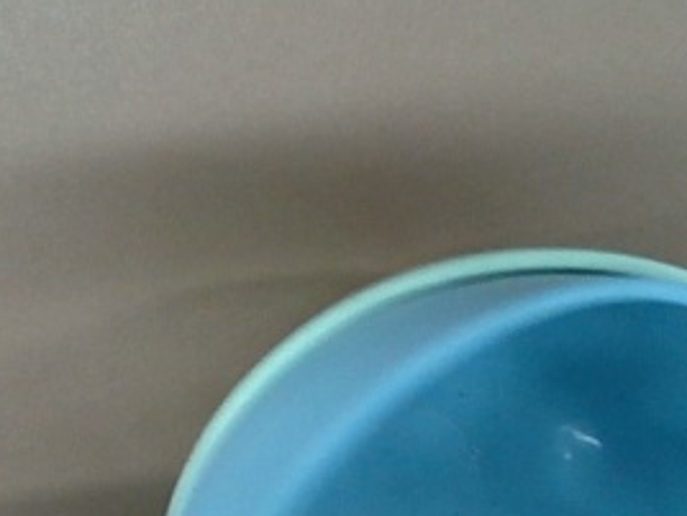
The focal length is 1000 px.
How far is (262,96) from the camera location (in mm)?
214

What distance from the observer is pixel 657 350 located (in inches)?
7.57

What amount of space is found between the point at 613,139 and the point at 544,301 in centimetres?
7.7

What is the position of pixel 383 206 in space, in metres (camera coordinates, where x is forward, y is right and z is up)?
(0.223, 0.008, 0.011)

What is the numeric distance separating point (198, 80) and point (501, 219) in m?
0.074

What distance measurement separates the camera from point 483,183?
8.89 inches

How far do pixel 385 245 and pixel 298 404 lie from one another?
0.215 ft

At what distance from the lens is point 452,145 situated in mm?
223

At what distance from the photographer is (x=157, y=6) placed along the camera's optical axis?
0.206 meters

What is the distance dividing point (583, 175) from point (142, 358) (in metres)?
0.106

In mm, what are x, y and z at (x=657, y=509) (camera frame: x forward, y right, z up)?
(207, 63, -51)

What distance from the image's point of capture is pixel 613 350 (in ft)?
0.645

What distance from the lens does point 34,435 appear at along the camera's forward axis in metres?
0.221

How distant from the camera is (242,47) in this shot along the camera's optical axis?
21.1cm

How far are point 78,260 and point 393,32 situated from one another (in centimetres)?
8.4

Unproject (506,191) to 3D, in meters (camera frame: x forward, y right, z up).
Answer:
(0.227, 0.035, 0.014)

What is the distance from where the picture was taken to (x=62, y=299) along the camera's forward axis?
215 millimetres
